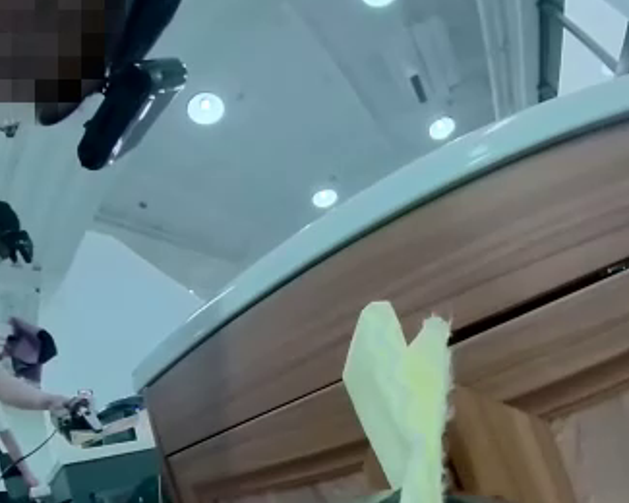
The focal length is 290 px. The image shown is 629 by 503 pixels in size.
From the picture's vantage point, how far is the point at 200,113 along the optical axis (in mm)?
3999

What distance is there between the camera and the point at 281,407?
17.1 cm

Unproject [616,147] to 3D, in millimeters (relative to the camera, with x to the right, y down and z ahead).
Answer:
(137, -65, 97)

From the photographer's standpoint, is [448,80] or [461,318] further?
[448,80]

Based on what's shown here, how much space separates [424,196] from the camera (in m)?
0.15

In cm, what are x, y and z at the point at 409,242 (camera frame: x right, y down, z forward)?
(4.7, -0.6, 14.8)

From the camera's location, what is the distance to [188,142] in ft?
13.64

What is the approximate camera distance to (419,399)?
83 millimetres

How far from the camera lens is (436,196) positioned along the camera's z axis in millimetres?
147

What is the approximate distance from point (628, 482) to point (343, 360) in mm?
156

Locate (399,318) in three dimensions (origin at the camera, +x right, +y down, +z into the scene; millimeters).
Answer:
(41, 32, 138)

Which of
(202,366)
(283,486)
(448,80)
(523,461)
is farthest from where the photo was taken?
(448,80)

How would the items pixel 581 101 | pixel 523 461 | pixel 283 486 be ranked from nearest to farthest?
pixel 523 461 < pixel 581 101 < pixel 283 486

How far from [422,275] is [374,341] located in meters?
0.05

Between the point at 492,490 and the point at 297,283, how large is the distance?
158mm

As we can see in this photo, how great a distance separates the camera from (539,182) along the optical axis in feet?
0.38

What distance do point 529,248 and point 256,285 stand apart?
165 millimetres

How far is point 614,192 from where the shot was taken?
0.303 feet

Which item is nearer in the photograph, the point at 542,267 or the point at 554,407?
the point at 554,407

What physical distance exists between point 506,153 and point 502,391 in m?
0.12

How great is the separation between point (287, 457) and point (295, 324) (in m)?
0.08

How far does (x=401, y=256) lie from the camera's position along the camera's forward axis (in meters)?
0.15

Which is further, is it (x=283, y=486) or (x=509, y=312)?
(x=283, y=486)
